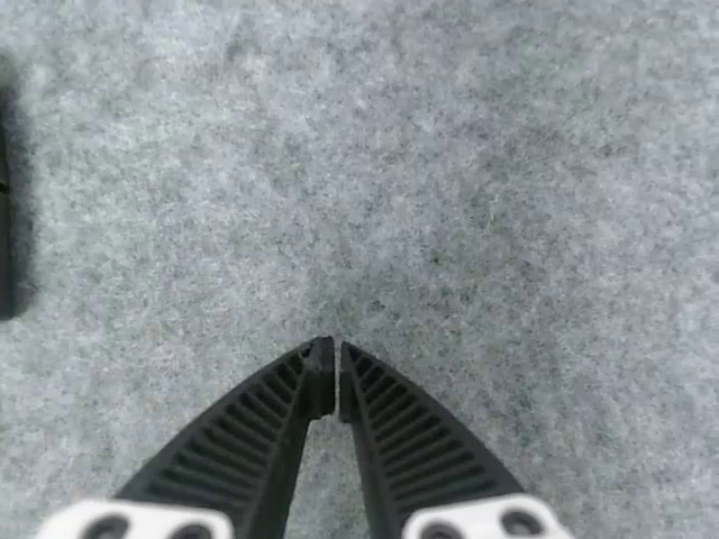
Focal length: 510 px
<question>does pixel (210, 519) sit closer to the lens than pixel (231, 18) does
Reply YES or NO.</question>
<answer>YES</answer>
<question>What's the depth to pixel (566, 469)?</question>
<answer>Depth: 13.5 centimetres.</answer>
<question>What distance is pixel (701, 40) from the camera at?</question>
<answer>14.6 centimetres from the camera.</answer>
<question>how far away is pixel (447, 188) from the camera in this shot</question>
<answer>14.2 centimetres, roughly.</answer>
